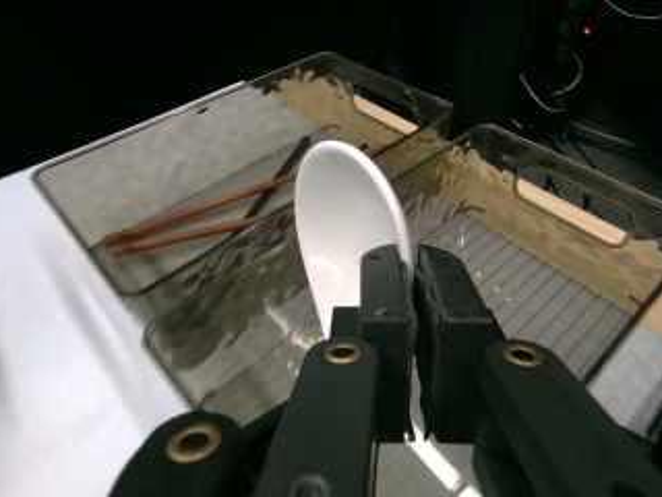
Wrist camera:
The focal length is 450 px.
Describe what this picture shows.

A black gripper is holding a white spoon above two see-through, smoky-tinted bins. One bin has brown sticks that look like chopsticks and a dark, thin item in it. The bins rest on a pale surface, and the background is dark with a few cables.

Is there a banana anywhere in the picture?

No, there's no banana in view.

I want to know how far the spot at (152, 264) is from the smoky bins @ (501, 164). Report lengths in cm. Roughly is fine. Tell me briefly.

Looks like 27 cm.

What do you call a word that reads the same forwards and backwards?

It's called a palindrome, like "level".

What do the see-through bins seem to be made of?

They seem to be made of tinted clear plastic.

